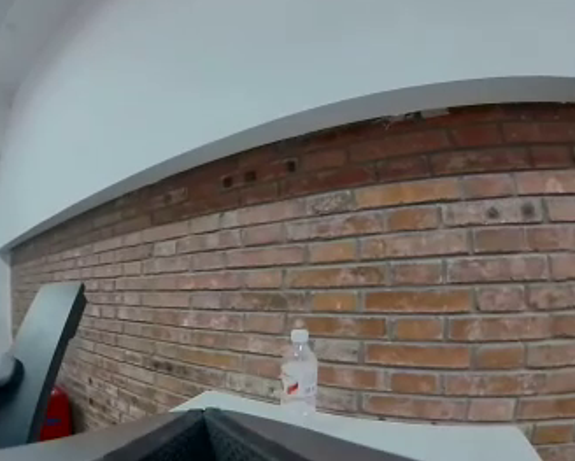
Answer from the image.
How far into the scene is the surface at 183,244, counting from the camera? Reply in plain English. Answer: The scene depth at the surface at 183,244 is 81.1 centimeters.
Which one's nearer, the surface at 407,253 or the surface at 0,172? Reply in plain English. Answer: In the comparison between the surface at 407,253 and the surface at 0,172, the closer to the camera is the surface at 407,253.
Which is at less depth: the surface at 0,176 or the surface at 46,270? Reply in plain English. Answer: Depth-wise, of the surface at 0,176 and the surface at 46,270, the nearer is the surface at 46,270.
